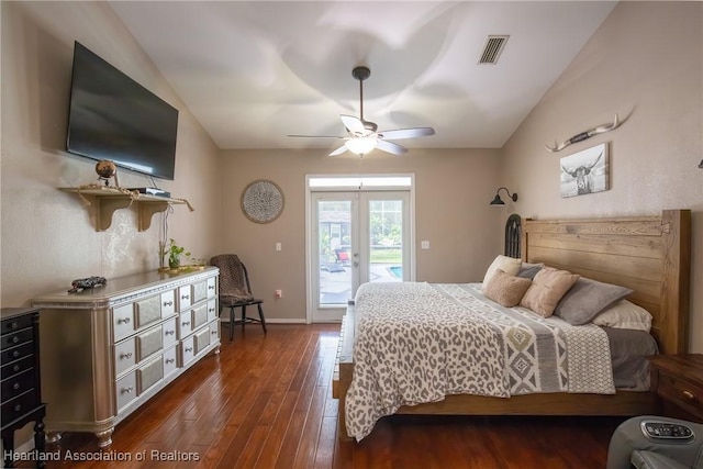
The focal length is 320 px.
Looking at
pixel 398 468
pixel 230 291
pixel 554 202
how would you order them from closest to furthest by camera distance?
1. pixel 398 468
2. pixel 554 202
3. pixel 230 291

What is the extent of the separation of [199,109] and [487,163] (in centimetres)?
393

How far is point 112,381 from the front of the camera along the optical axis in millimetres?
2055

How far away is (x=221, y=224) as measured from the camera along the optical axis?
474 cm

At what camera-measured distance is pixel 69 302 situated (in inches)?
77.7

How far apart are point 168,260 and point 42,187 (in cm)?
146

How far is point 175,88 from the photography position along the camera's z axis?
3477 mm

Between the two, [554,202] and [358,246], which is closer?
[554,202]

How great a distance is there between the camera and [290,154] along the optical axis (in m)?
4.69

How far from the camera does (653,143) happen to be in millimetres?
2236

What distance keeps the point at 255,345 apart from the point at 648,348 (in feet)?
11.8

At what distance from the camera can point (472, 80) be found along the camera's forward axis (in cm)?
333

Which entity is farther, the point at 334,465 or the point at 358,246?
the point at 358,246

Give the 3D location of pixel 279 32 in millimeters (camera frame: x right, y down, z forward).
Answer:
(-619, -1737, 2756)

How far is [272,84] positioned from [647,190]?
3.37m

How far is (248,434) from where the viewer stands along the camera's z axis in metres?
2.16

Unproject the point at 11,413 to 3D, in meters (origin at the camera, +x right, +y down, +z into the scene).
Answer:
(-1.73, 0.91, 1.63)

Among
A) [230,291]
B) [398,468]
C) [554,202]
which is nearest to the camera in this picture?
[398,468]

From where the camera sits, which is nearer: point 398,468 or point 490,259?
point 398,468

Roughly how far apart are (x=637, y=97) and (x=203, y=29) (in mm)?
3471

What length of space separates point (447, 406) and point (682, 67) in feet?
8.64

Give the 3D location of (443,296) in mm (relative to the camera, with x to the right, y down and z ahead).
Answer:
(881, 591, 3078)

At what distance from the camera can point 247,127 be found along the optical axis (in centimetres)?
420
